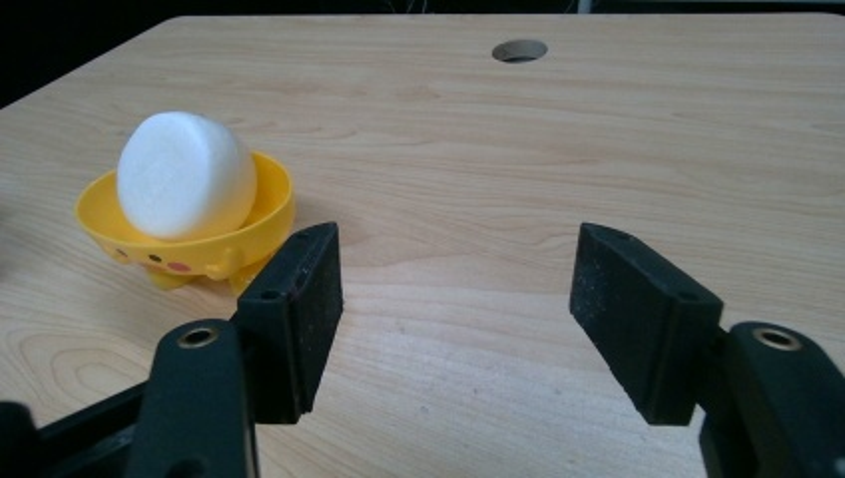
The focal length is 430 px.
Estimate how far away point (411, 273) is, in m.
0.23
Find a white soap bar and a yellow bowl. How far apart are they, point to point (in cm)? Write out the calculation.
White soap bar: pixel (186, 166), depth ≈ 20.2 cm
Yellow bowl: pixel (228, 255), depth ≈ 19.8 cm
Gap in the image plane ≈ 4.7 cm
Depth gap = 20.2 − 19.8 = 0.4 cm
Total distance = √(gap in the image plane² + depth gap²) = √(4.7² + 0.4²) = 4.7 cm
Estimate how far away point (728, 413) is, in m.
0.07
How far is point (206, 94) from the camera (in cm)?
43.0
